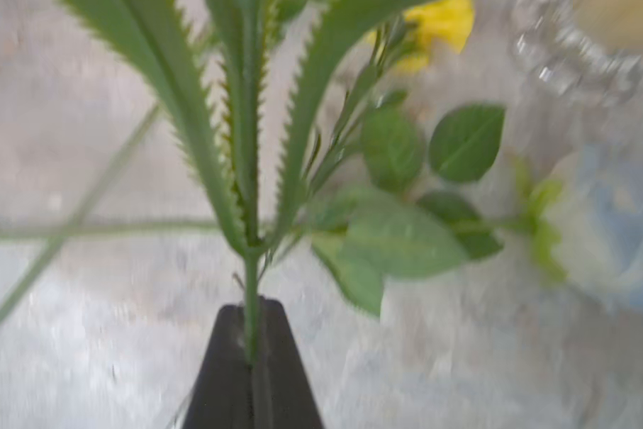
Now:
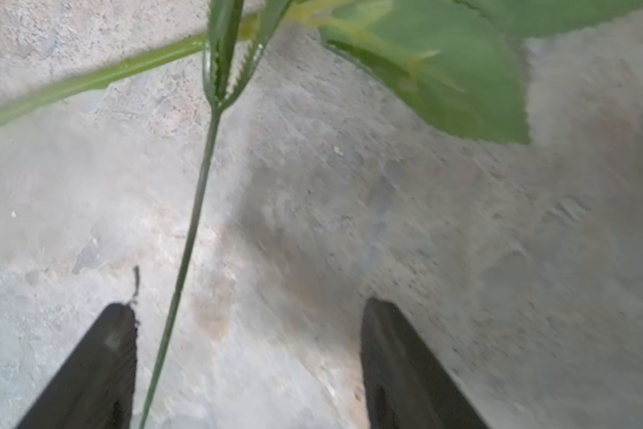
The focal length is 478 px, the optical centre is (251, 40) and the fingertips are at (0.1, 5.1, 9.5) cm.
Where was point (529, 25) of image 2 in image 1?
[387, 271]
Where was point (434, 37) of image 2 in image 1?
[353, 263]
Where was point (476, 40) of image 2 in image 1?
[367, 269]
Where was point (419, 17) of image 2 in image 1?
[350, 254]
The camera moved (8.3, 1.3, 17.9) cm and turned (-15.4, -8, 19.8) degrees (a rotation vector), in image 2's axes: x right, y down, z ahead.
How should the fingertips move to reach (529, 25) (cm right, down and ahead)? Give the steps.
Match in image 1: (387, 271)
Lens distortion: small, but non-square pixels can throw off triangulation
Depth by eye ≈ 10.0 cm
Right of the camera = (x − centre x) × depth / focal length = (529 − 251) × 10.0 / 478 = 5.8 cm
Down from the camera = (y − centre y) × depth / focal length = (25 − 40) × 10.0 / 478 = -0.3 cm
From the fingertips = (right, down, depth) − fingertips = (5.8, -0.3, 10.0) − (0.1, 5.1, 9.5) = (5.7, -5.4, 0.5) cm
Is that point where the fingertips would close? no
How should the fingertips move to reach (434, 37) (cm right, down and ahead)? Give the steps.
Match in image 1: (353, 263)
Lens distortion: small, but non-square pixels can throw off triangulation
Depth by eye ≈ 10.6 cm
Right of the camera = (x − centre x) × depth / focal length = (434 − 251) × 10.6 / 478 = 4.1 cm
Down from the camera = (y − centre y) × depth / focal length = (37 − 40) × 10.6 / 478 = -0.1 cm
From the fingertips = (right, down, depth) − fingertips = (4.1, -0.1, 10.6) − (0.1, 5.1, 9.5) = (4.0, -5.2, 1.1) cm
Is that point where the fingertips would close? no
